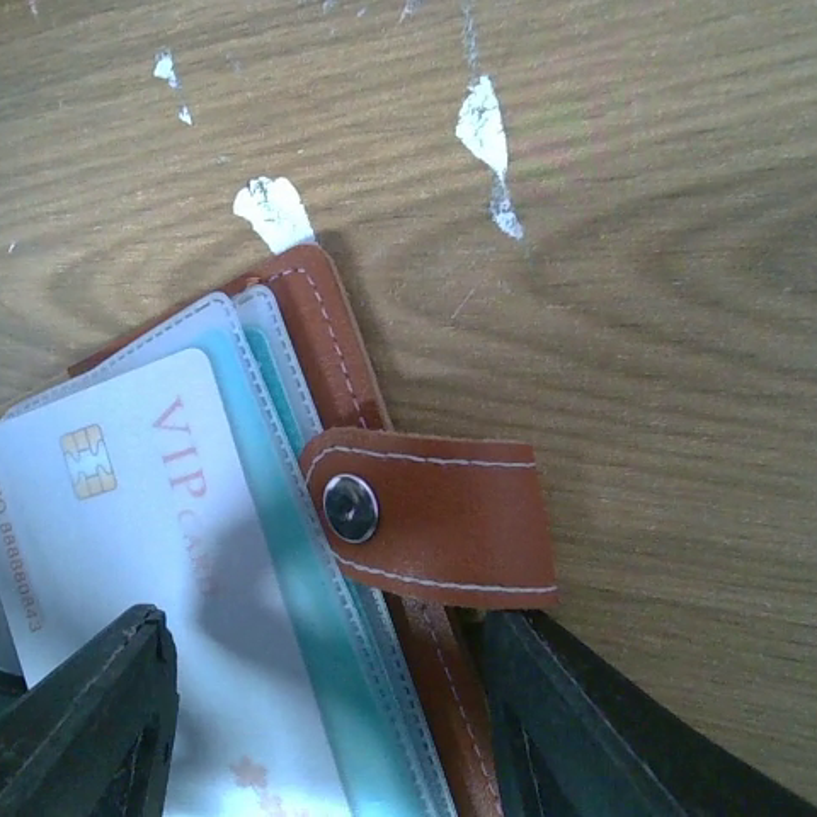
Seen in the photo, is the white card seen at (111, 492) positioned left or right of the card holder seen at (458, 540)? Return JSON. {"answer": "left"}
Considering only up and down in the image, which one takes the gripper away from the card holder seen at (458, 540)? Return JSON. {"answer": "down"}
